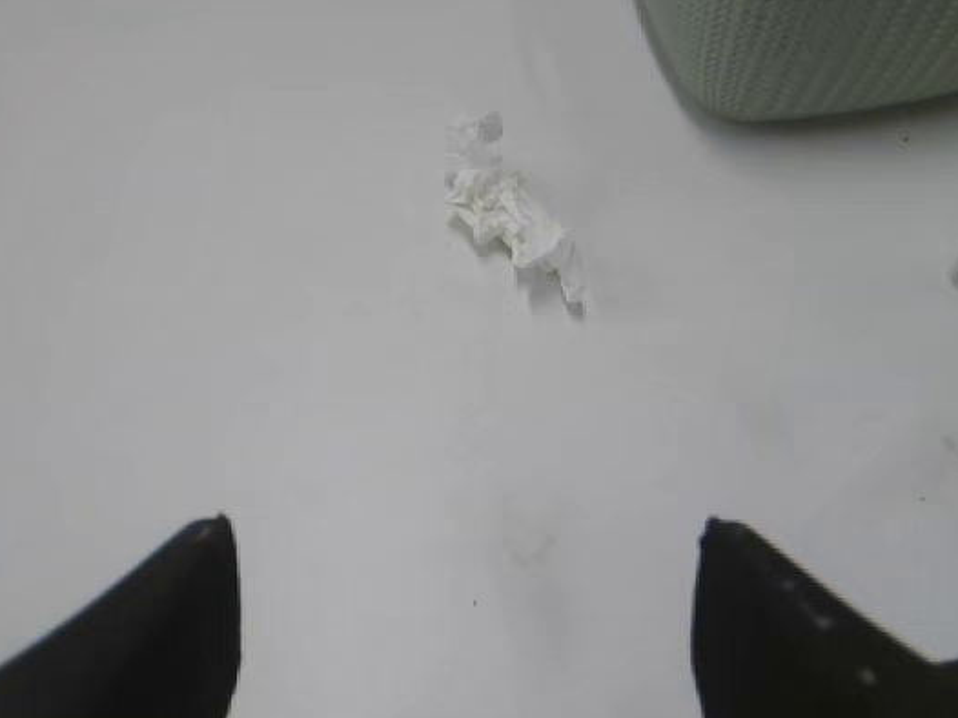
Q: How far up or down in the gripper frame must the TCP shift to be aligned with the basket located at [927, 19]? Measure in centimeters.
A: up: 6.8 cm
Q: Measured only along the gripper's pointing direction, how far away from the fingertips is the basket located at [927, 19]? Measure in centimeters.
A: about 29.0 cm
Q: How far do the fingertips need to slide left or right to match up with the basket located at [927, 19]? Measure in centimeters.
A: right: 19.1 cm
